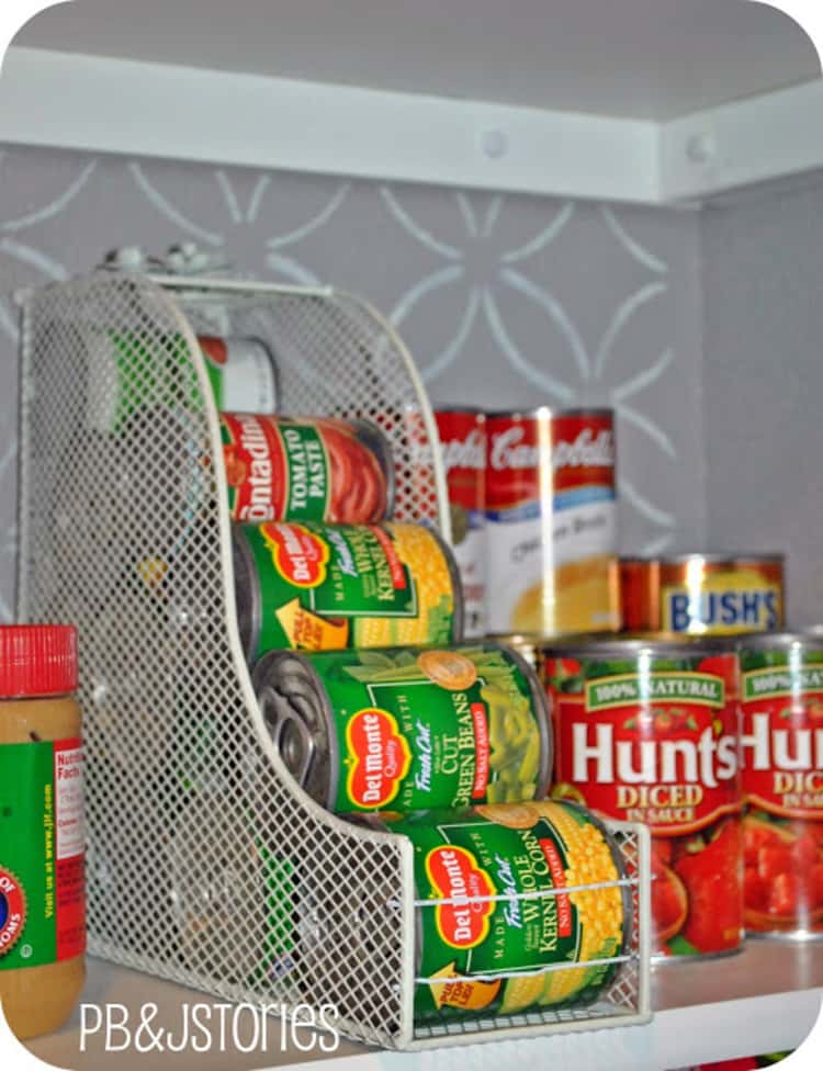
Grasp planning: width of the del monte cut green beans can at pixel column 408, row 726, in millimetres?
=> 65 mm
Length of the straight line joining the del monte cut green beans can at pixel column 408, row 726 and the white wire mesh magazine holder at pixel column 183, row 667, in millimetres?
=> 118 mm
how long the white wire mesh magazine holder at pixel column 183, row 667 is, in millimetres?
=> 335 mm
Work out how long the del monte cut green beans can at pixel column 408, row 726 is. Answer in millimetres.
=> 114 mm
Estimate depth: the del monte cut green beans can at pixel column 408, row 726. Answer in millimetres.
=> 1122 mm
